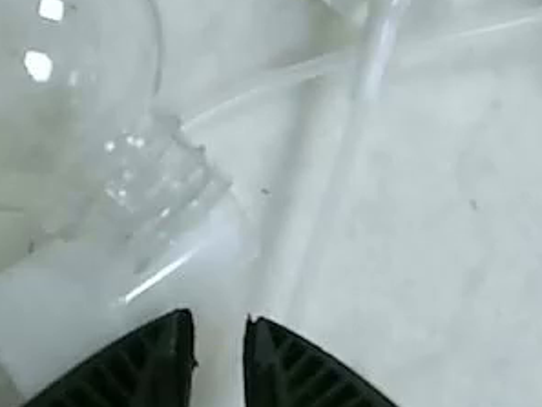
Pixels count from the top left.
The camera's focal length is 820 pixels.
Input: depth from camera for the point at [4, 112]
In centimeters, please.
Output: Approx. 13 centimeters.
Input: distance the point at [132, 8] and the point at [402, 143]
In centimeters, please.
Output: Approx. 5 centimeters.
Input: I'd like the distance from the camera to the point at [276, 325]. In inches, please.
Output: Approx. 5 inches.
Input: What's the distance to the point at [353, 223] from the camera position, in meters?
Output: Approx. 0.14 meters.
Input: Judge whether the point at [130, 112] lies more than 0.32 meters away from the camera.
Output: No.
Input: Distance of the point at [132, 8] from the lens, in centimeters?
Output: Approx. 13 centimeters.
